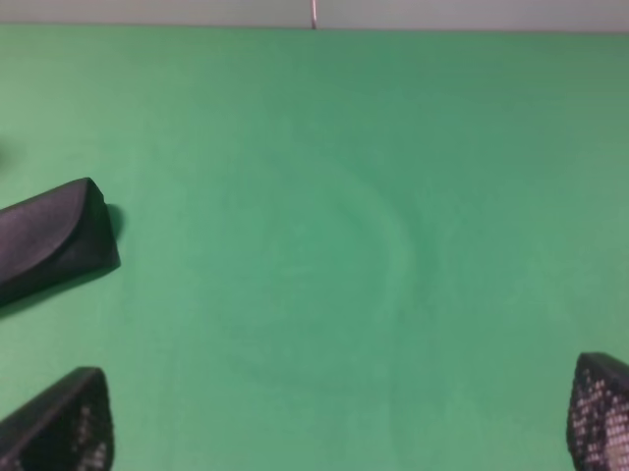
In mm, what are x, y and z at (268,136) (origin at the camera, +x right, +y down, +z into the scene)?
(-44, -92, 550)

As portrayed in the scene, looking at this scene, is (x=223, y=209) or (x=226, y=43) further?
(x=226, y=43)

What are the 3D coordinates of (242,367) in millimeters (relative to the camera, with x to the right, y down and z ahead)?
(-50, 88, 401)

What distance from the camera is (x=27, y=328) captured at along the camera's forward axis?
42.7 centimetres

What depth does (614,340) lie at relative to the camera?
0.408m

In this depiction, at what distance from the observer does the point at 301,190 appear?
50.4 cm

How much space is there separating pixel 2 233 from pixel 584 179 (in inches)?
18.08

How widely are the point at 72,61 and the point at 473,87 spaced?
1.358 ft

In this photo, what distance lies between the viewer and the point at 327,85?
0.596 meters

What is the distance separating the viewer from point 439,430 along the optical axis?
1.218 feet

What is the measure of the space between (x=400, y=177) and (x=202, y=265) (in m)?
0.183

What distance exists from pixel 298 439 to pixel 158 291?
15.2cm

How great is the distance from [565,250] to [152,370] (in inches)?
12.33

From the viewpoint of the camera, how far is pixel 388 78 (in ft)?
1.969

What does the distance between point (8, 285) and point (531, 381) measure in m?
0.363

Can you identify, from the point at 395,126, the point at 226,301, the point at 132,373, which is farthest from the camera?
the point at 395,126

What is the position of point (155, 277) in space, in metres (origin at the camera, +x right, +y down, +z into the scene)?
(-0.121, 0.031, 0.450)

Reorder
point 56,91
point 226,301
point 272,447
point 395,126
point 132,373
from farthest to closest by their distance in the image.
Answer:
point 56,91 > point 395,126 > point 226,301 > point 132,373 > point 272,447

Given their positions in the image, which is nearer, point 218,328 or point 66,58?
point 218,328

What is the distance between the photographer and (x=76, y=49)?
0.648m

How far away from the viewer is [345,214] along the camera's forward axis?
485mm

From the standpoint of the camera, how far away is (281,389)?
390 millimetres

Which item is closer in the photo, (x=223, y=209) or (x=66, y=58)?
(x=223, y=209)
